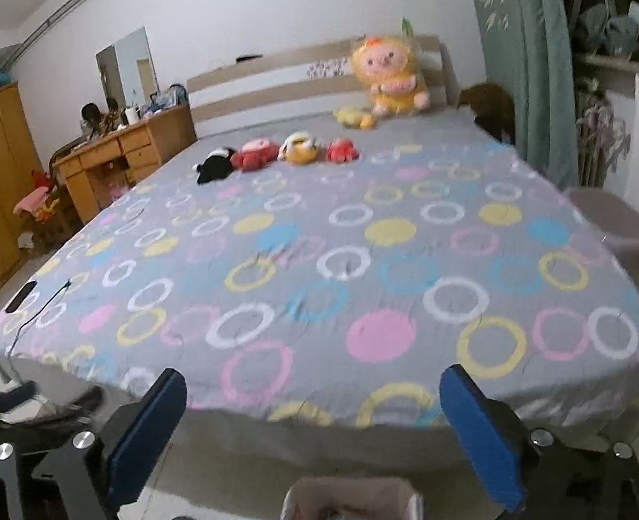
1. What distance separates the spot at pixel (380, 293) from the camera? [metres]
It's roughly 0.528 m from the lens.
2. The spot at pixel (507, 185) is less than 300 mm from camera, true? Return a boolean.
False
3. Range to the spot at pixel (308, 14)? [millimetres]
1770 mm, roughly.
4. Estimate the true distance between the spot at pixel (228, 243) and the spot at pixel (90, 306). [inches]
~15.1 in
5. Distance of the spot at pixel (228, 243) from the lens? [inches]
It's about 30.3 in away.
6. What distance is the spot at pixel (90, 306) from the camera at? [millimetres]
647 mm from the camera.
